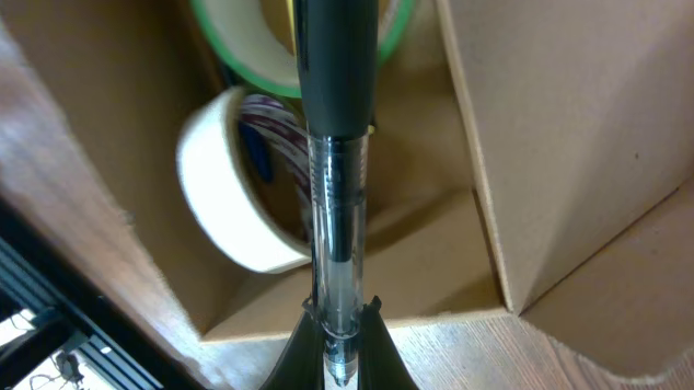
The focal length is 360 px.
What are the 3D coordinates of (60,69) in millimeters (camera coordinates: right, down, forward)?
(-105, -46, 128)

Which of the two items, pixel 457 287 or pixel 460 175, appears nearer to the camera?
pixel 457 287

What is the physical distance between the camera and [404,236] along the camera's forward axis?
0.18 m

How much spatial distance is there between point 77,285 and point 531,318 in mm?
368

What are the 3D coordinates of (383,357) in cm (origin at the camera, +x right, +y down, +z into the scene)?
(0.7, 3.0, 6.6)

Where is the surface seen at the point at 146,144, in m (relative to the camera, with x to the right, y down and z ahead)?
(-0.090, -0.023, 0.156)

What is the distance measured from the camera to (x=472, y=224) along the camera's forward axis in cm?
17.1

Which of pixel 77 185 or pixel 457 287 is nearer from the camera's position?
pixel 457 287

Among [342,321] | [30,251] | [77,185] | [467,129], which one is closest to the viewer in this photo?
[342,321]

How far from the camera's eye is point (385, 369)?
6.2 centimetres

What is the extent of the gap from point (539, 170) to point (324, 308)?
86 mm

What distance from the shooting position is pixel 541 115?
0.12 m

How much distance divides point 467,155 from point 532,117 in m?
0.09

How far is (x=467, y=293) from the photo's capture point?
0.13m

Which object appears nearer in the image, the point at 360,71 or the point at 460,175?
the point at 360,71

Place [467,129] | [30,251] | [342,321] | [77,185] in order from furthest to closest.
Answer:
1. [30,251]
2. [77,185]
3. [467,129]
4. [342,321]

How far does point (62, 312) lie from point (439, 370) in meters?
0.33

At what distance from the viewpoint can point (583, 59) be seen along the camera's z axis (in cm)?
12.0

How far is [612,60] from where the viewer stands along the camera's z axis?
5.02 inches

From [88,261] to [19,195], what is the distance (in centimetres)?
7.6

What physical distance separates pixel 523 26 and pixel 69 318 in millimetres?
406

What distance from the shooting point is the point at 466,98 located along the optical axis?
10.2 cm

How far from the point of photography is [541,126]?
0.12m
